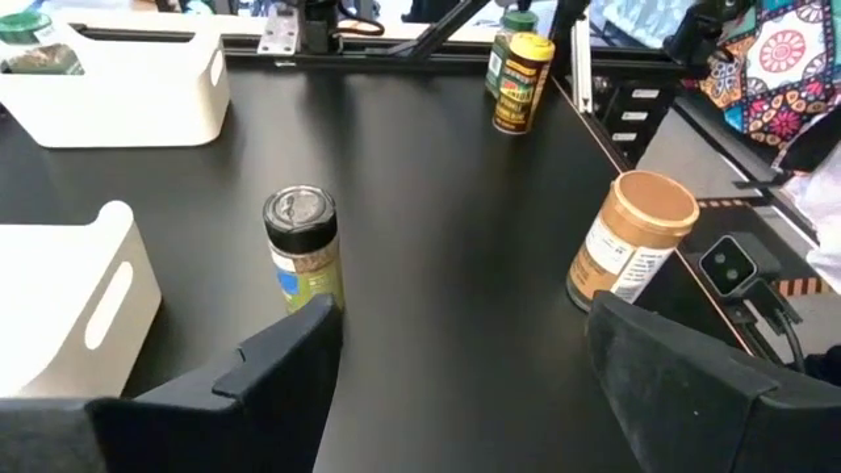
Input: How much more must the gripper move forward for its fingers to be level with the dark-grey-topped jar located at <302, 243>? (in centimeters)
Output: 14.4 centimeters
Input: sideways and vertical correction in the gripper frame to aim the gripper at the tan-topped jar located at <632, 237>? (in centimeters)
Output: 13.3 centimeters right, 4.3 centimeters down
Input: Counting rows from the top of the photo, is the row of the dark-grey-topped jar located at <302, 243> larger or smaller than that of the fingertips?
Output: smaller
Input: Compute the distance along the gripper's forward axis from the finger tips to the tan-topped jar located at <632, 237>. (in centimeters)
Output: 18.1 centimeters
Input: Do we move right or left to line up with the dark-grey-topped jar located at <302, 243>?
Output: left
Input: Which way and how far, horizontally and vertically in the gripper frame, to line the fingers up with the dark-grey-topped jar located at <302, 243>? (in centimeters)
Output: 8.4 centimeters left, 3.4 centimeters down
